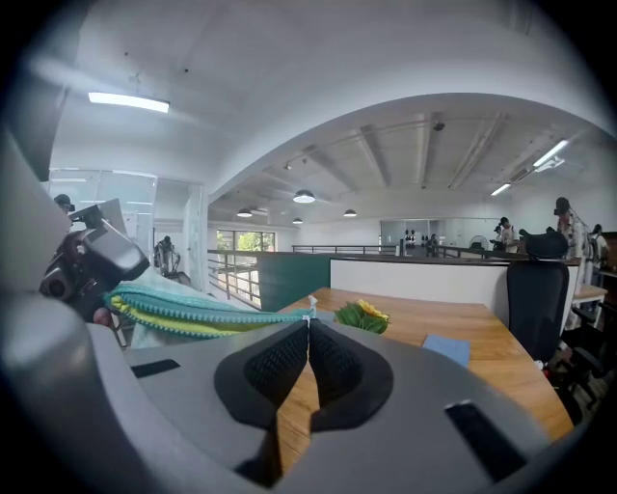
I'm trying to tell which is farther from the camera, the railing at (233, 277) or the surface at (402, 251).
the surface at (402, 251)

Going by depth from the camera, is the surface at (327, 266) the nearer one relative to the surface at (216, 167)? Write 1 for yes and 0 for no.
1

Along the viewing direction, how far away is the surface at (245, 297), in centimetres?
~215cm

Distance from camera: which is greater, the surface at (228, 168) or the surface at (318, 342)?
the surface at (228, 168)

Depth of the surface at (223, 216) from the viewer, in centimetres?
~429cm

